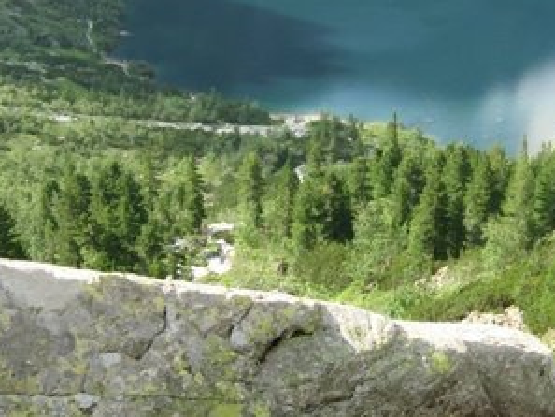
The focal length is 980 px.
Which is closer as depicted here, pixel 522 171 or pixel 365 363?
pixel 365 363

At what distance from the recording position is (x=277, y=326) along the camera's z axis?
11819 mm

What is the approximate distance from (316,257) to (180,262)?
8.07 metres

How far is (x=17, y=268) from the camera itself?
11091 millimetres

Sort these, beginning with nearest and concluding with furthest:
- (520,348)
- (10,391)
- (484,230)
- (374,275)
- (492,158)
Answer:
(10,391), (520,348), (374,275), (484,230), (492,158)

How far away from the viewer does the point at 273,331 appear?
38.7 ft

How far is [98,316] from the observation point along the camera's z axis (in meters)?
11.2

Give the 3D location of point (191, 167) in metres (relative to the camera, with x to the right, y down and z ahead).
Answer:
(-6.45, -3.10, 73.66)

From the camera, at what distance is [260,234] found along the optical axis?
221ft

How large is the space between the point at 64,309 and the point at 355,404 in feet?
12.4

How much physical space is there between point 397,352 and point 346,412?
978mm

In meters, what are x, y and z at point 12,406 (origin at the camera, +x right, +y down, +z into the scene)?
(-2.93, 2.19, 11.01)

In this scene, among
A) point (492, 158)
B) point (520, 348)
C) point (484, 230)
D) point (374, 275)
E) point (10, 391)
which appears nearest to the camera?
point (10, 391)

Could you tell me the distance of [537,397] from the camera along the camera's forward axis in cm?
1323

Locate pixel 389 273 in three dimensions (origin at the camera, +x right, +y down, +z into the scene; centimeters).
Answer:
(567, 330, 4942)

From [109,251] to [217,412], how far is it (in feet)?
153

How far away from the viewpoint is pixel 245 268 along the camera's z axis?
5791 centimetres

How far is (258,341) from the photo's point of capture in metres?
11.7

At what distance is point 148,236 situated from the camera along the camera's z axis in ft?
186

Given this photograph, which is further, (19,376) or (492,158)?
(492,158)

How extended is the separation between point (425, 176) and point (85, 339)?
57.5 m

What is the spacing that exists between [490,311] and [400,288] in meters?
9.66
